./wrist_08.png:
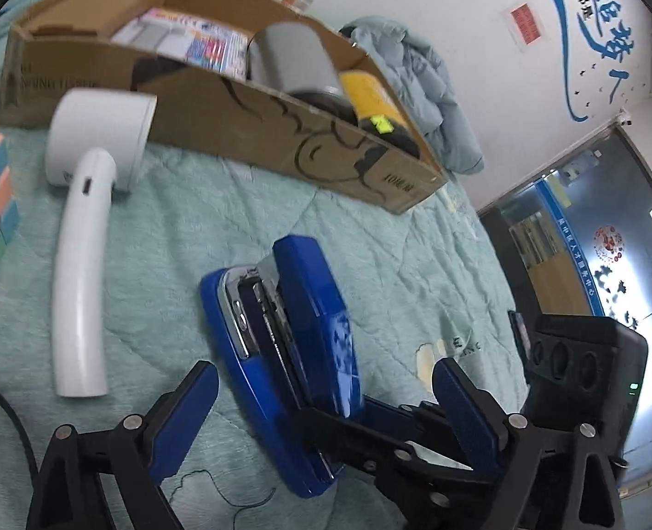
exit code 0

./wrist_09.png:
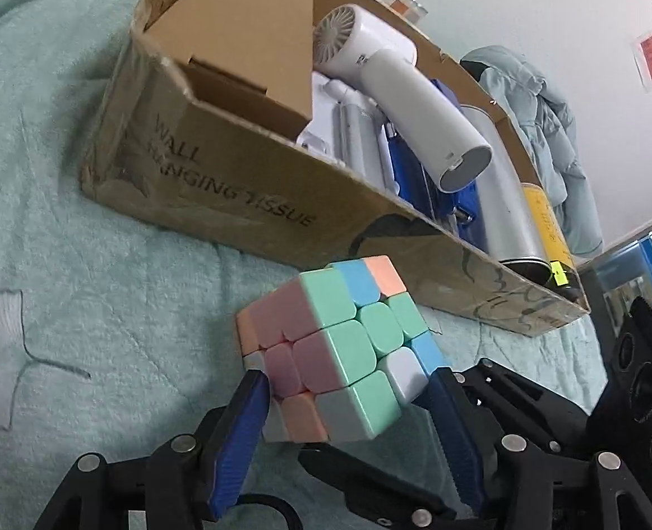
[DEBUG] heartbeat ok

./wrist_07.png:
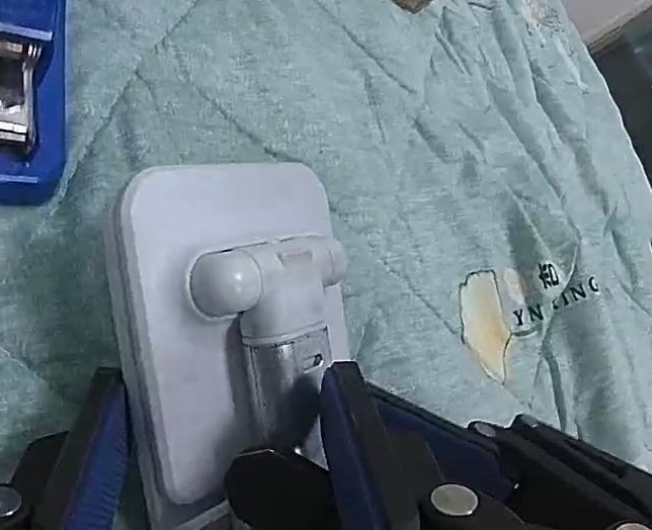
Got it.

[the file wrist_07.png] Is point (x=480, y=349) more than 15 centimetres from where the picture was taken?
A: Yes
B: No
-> A
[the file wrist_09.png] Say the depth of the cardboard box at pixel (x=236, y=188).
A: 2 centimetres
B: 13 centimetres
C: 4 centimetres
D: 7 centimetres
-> B
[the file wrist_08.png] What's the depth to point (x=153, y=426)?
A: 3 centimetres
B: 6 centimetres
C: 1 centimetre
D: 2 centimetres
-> B
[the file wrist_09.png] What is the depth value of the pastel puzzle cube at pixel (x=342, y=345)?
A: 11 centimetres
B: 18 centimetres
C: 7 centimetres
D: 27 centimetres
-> A
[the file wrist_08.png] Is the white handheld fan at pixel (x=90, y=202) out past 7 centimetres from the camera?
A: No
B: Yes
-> B
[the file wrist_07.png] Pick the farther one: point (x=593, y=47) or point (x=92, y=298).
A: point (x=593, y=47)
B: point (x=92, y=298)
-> A
